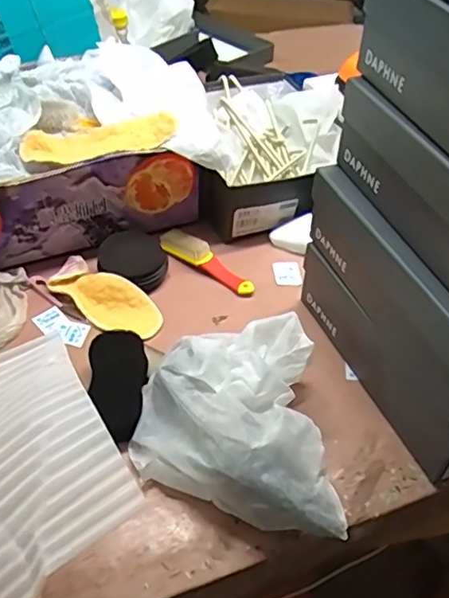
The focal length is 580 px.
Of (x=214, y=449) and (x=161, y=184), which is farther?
(x=161, y=184)

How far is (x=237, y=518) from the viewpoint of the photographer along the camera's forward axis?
54.9 centimetres

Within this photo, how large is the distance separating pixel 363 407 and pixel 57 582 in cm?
36.1

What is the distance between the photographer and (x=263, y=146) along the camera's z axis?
38.59 inches

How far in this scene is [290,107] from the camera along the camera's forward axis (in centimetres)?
98.2

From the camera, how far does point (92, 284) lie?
2.473ft

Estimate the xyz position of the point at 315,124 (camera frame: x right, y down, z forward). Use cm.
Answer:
(14.6, -28.0, 94.3)

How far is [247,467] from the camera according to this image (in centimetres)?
50.4

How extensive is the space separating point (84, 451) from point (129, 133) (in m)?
0.480

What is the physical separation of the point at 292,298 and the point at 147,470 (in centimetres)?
32.8

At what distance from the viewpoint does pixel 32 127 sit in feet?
2.490

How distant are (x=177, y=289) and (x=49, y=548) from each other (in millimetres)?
443

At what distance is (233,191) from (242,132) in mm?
223

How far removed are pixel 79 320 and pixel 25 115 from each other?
0.897 ft

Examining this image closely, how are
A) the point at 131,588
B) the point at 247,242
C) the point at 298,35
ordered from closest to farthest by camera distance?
the point at 131,588
the point at 247,242
the point at 298,35

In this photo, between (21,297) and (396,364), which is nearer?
(396,364)

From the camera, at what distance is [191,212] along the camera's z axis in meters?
0.853

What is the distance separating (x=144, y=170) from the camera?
78.0cm

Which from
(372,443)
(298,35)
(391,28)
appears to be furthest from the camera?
(298,35)

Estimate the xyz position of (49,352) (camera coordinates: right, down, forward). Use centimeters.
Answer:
(-17.3, 5.3, 56.9)

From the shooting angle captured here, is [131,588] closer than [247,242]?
Yes

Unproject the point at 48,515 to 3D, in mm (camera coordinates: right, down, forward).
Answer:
(-123, 151, 398)

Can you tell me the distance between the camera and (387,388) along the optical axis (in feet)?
2.122
